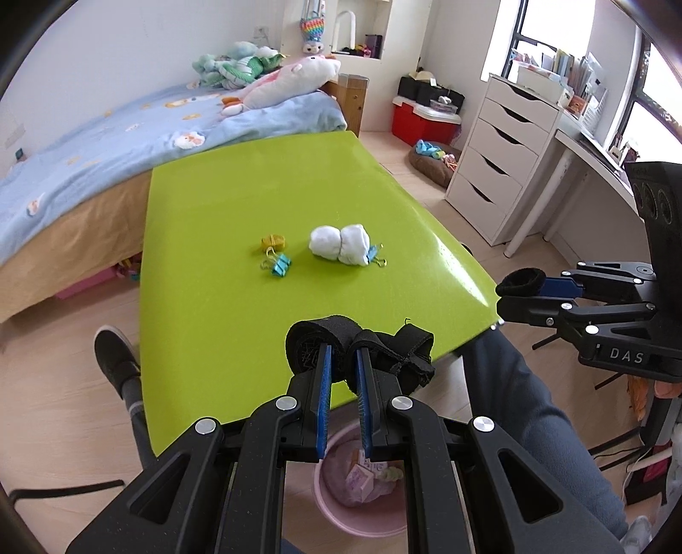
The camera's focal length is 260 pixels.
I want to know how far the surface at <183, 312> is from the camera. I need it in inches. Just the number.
9.9
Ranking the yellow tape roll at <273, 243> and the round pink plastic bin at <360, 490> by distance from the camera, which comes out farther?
round pink plastic bin
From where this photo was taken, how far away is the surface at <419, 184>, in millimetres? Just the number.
1245
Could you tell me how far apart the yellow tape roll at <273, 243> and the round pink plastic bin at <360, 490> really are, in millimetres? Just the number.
505
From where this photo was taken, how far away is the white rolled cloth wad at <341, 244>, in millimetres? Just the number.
298
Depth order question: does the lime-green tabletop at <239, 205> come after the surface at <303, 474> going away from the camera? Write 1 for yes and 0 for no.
0
